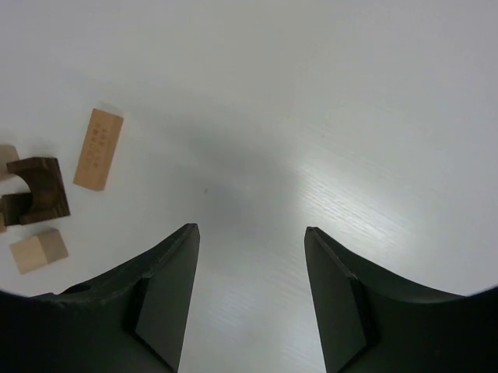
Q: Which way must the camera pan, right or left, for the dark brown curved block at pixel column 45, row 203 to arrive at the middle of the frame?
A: left
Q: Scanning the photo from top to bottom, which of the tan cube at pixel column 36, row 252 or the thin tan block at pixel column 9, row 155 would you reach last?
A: the tan cube
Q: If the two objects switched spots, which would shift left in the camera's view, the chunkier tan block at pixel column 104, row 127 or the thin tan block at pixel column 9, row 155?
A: the chunkier tan block
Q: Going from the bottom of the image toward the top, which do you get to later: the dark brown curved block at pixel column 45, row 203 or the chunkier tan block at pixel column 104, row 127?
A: the chunkier tan block
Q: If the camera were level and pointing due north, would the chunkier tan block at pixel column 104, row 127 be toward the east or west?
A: west
